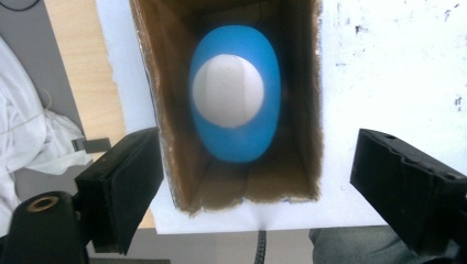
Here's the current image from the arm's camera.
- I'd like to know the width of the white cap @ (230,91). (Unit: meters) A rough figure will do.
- Roughly 0.03 m.
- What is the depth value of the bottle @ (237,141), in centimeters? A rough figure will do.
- About 14 cm.
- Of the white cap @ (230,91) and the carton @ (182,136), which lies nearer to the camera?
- The white cap, it seems.
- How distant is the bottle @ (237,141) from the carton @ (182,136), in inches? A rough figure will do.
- About 2 in, straight-line.
